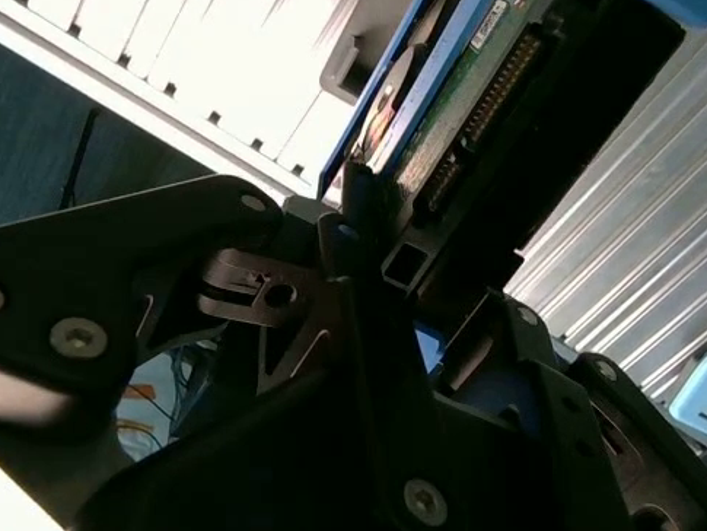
what's the real distance the spot at pixel (305, 397) to the spot at pixel (580, 480)
Give it in metres. Answer in JSON. -> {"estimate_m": 0.041}
depth from camera for the spot at pixel (585, 375)
Give it in metres. Answer in JSON. -> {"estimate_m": 0.120}
Depth of the spot at pixel (580, 480) from the viewer (metres)? Answer in JSON. -> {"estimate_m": 0.081}
Which is the more faraway one, the spot at pixel (698, 6) or the spot at pixel (570, 196)? Answer in JSON. -> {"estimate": "spot at pixel (570, 196)"}
Any idea how far the spot at pixel (698, 6) is from the spot at pixel (642, 417) (metres)? Answer in JSON. -> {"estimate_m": 0.079}
